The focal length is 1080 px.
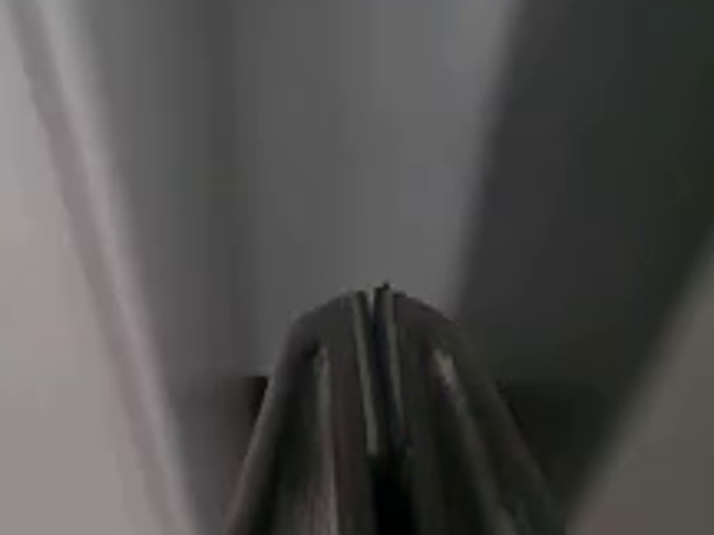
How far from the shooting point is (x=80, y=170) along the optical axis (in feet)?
1.177

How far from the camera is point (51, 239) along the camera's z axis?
1.236 feet

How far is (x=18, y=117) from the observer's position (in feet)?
1.082

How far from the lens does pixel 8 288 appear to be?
15.80 inches

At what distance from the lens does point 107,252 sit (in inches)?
15.57

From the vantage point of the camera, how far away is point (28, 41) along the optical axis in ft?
1.018

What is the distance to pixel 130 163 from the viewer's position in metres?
0.384
